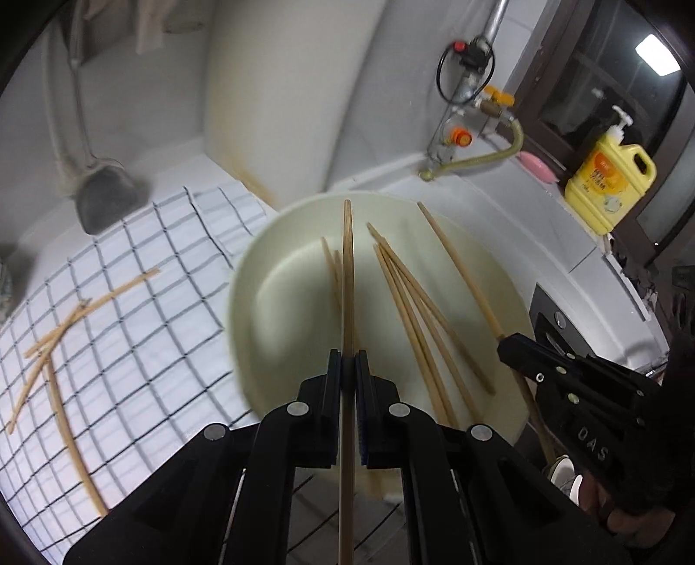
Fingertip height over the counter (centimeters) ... 12
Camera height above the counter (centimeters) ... 24
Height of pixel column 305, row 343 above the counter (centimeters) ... 2
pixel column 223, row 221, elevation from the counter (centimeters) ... 0
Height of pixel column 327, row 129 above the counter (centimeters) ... 14
